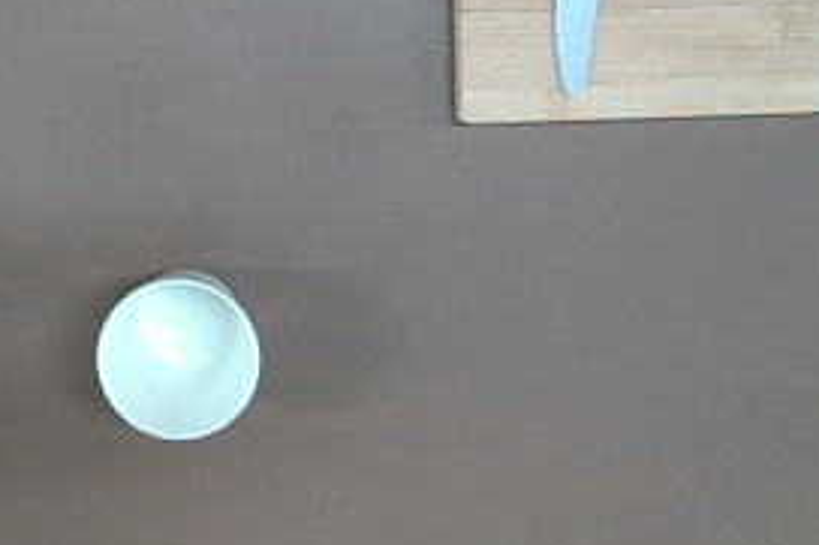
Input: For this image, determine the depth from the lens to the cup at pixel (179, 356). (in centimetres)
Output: 58.9 centimetres.
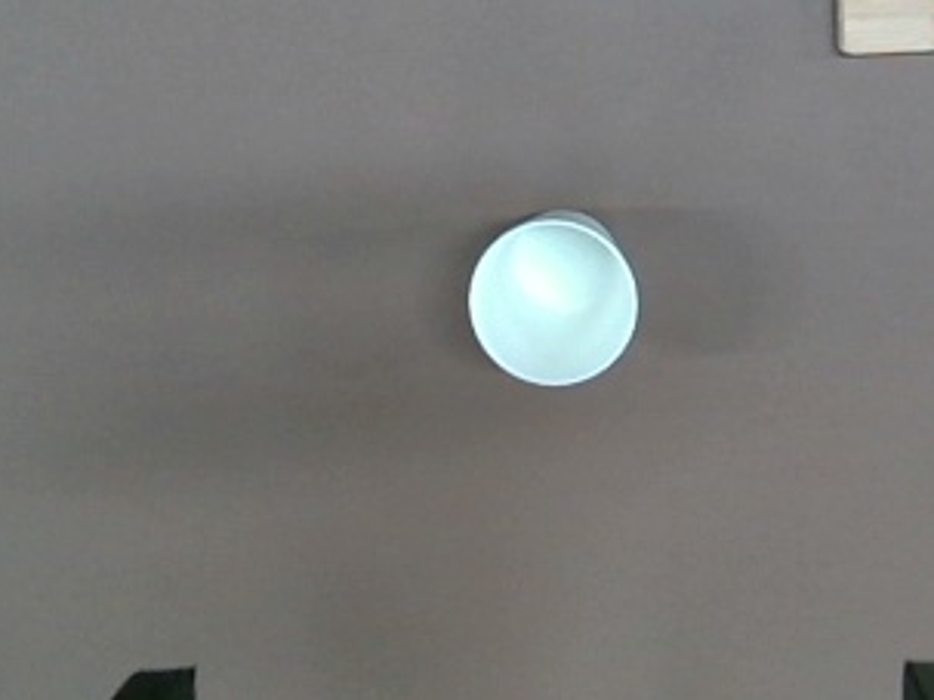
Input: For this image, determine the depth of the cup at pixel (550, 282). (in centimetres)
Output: 58.4 centimetres.
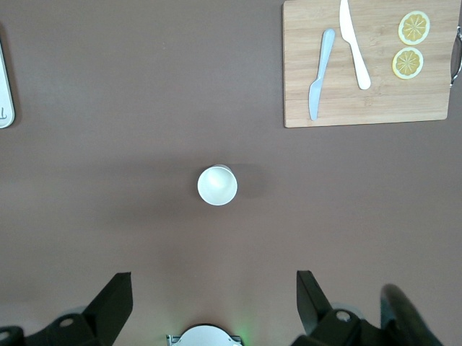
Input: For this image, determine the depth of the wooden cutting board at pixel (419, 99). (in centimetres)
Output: 56.4 centimetres.
